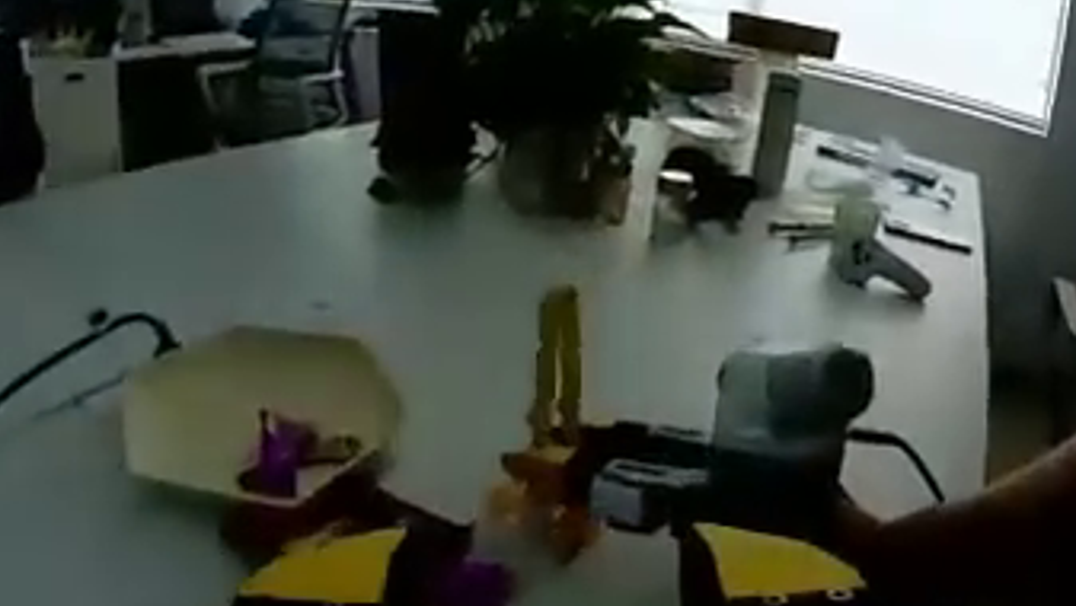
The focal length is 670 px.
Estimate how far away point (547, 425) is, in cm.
38.1
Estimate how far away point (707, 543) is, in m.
0.10
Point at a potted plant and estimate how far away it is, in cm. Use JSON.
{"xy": [560, 52], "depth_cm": 91.0}
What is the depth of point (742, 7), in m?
2.35
